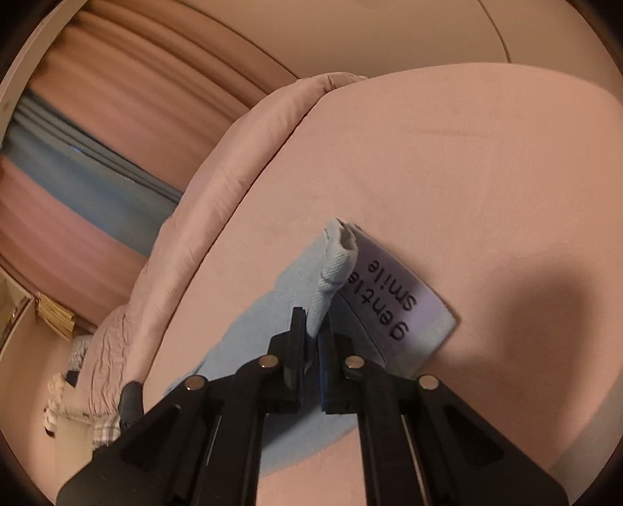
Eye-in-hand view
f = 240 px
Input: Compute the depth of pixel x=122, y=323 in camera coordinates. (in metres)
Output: About 1.011 metres.
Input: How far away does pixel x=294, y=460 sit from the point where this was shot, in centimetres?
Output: The camera is 14.0 centimetres from pixel x=294, y=460.
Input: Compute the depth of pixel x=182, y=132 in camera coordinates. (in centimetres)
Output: The depth is 102.7 centimetres.
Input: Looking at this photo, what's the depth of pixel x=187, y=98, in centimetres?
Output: That's 94.6 centimetres.
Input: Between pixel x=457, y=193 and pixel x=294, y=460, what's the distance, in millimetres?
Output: roughly 259 millimetres
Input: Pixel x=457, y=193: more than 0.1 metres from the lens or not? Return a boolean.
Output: True
